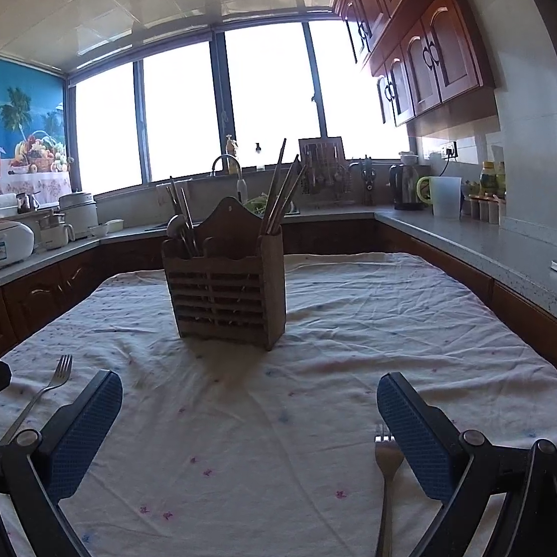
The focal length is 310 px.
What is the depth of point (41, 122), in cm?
170.2
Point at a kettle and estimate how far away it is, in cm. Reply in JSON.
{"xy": [403, 176], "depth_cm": 126.1}
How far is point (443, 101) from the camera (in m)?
0.845
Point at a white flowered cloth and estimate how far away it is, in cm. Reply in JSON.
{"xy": [234, 471], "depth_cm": 19.7}
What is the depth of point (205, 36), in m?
1.719
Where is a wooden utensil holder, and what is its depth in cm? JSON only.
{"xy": [222, 298], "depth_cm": 37.6}
